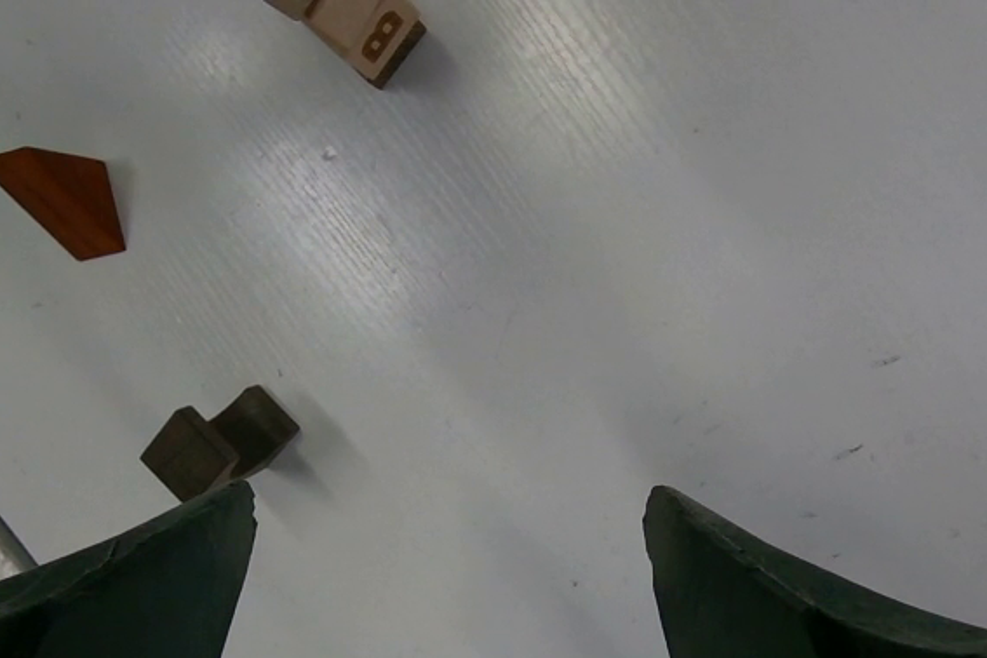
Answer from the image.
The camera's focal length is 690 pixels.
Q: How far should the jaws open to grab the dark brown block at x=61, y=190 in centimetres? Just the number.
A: 3.9
